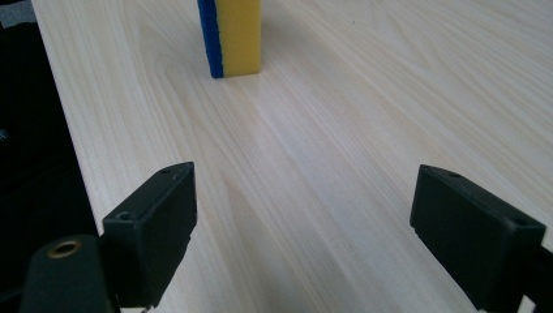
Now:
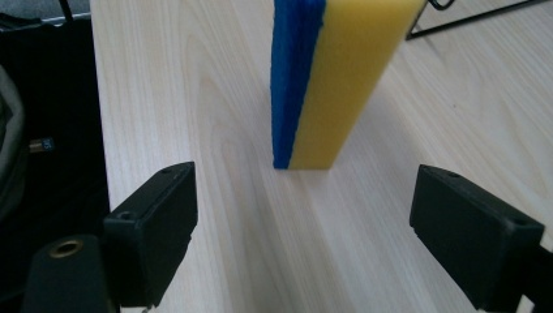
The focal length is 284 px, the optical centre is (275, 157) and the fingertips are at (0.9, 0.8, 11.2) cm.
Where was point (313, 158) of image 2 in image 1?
[242, 66]
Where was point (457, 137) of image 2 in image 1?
[358, 41]
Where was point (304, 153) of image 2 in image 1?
[234, 62]
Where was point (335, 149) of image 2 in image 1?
[258, 55]
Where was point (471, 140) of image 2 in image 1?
[370, 41]
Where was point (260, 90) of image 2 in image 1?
[192, 29]
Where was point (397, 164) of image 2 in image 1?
[313, 64]
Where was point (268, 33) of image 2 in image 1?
out of view
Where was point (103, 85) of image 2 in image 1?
[52, 52]
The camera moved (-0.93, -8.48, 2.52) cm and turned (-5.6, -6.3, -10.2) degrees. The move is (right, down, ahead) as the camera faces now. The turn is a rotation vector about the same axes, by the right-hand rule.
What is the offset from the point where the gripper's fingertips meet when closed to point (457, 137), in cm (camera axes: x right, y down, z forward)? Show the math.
In image 1: (358, 41)
Lens distortion: small
Corrected for the turn = (358, 41) rotated by (5.6, 6.3, 10.2) degrees = (422, 22)
Disparity in y = 22 − 137 = -115 px
Pixels from centre = 22 − 157 = -135 px
Depth = (focal length × move down − pixels from centre × move ahead) ÷ disparity = (284 × (-8.48) − (-135) × 2.52) ÷ (-115) = (-2408.32 − (-340.2)) ÷ (-115) = -2068.12 ÷ (-115) = 18.0 cm
Right of the camera = (x − centre x) × depth ÷ focal length = (457 − 275) × 18.0 ÷ 284 = 11.5 cm
Down from the camera = (y − centre y) × depth ÷ focal length = (137 − 157) × 18.0 ÷ 284 = -1.3 cm
Offset = (right, down, depth) − fingertips = (11.5, -1.3, 18.0) − (0.9, 0.8, 11.2) = (10.6, -2.1, 6.8) cm
Between the fingers? no
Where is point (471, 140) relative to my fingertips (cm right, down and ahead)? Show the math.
In image 1: (370, 41)
Lens distortion: small
Corrected for the turn = (370, 41) rotated by (5.6, 6.3, 10.2) degrees = (435, 24)
Disparity in y = 24 − 140 = -116 px
Pixels from centre = 24 − 157 = -133 px
Depth = (focal length × move down − pixels from centre × move ahead) ÷ disparity = (284 × (-8.48) − (-133) × 2.52) ÷ (-116) = (-2408.32 − (-335.16)) ÷ (-116) = -2073.16 ÷ (-116) = 17.9 cm
Right of the camera = (x − centre x) × depth ÷ focal length = (471 − 275) × 17.9 ÷ 284 = 12.4 cm
Down from the camera = (y − centre y) × depth ÷ focal length = (140 − 157) × 17.9 ÷ 284 = -1.1 cm
Offset = (right, down, depth) − fingertips = (12.4, -1.1, 17.9) − (0.9, 0.8, 11.2) = (11.5, -1.9, 6.7) cm
Between the fingers? no
